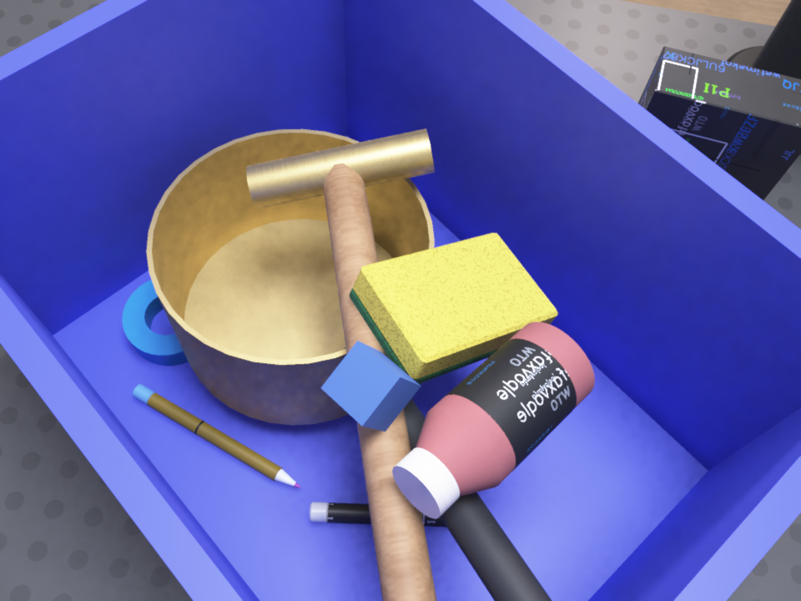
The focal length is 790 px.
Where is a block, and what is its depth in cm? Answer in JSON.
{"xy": [370, 387], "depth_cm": 36.7}
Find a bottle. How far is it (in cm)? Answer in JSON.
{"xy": [495, 418], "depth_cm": 35.5}
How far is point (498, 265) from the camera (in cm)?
44.2
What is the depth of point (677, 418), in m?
0.522
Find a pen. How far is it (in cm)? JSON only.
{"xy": [213, 435], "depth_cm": 52.1}
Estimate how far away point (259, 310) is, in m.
0.548
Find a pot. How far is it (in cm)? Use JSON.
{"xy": [290, 307], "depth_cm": 55.1}
